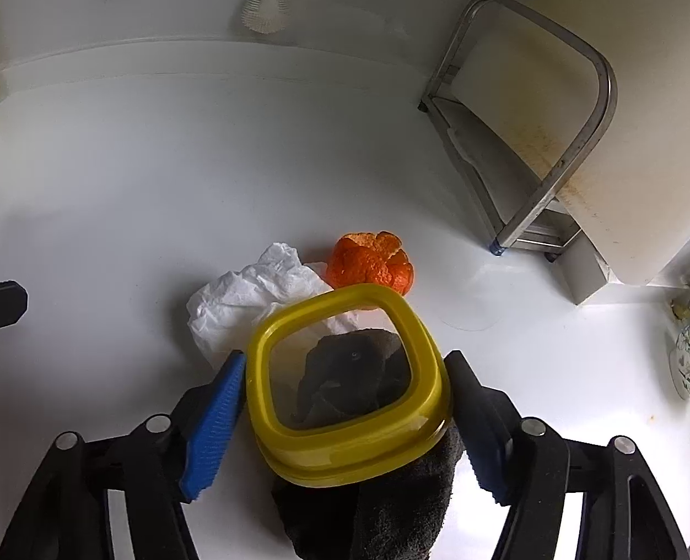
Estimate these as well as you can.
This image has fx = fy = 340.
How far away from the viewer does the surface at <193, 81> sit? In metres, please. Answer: Approximately 0.273 metres.
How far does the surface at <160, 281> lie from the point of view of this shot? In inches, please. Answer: It's roughly 6.3 inches from the lens.
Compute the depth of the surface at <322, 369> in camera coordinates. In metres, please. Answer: Estimated at 0.116 metres.
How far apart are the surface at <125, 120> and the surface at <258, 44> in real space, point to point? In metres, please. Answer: About 0.151 metres apart.
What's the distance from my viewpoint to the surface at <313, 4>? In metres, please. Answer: Close to 0.245 metres.
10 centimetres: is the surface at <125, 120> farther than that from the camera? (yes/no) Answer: yes
